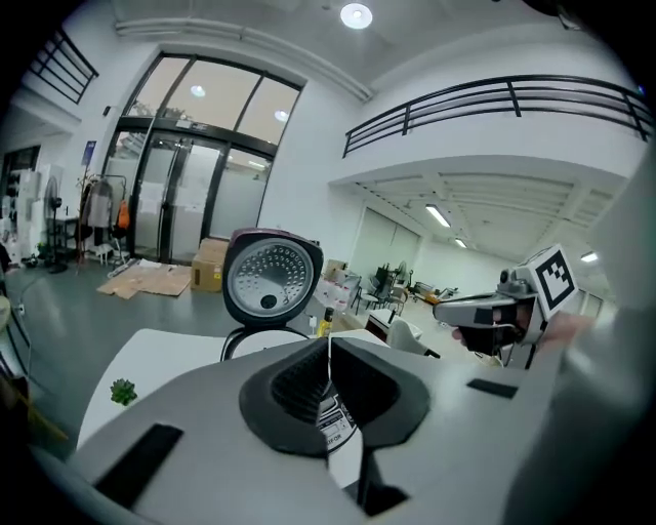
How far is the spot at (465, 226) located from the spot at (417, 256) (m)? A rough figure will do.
about 2.51 meters
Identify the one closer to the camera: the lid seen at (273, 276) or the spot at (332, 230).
the lid seen at (273, 276)
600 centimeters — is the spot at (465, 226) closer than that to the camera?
yep
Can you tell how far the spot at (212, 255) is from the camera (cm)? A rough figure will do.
about 210 centimeters
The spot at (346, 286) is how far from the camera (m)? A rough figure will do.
about 3.44 meters
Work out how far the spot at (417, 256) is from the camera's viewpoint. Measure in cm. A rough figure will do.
about 561 centimeters
